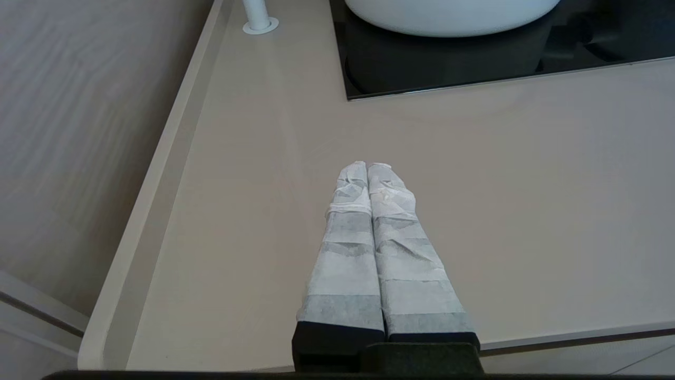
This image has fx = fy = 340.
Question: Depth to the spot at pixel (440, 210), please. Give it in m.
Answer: 0.293 m.

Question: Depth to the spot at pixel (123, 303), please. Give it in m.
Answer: 0.253 m.

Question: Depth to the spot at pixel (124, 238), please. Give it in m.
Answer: 0.284 m.

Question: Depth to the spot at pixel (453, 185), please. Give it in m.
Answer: 0.308 m.

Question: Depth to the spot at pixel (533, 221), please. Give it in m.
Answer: 0.278 m.

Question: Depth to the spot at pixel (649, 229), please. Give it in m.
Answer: 0.263 m.

